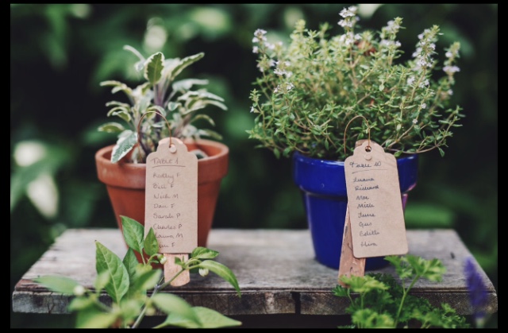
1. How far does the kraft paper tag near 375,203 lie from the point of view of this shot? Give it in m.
0.720
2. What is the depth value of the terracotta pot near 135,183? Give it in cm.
75.6
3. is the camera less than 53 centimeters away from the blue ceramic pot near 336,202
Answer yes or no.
no
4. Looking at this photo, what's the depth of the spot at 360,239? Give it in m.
0.719
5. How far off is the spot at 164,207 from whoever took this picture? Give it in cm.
73.2
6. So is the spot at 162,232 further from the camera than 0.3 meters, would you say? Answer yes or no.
yes
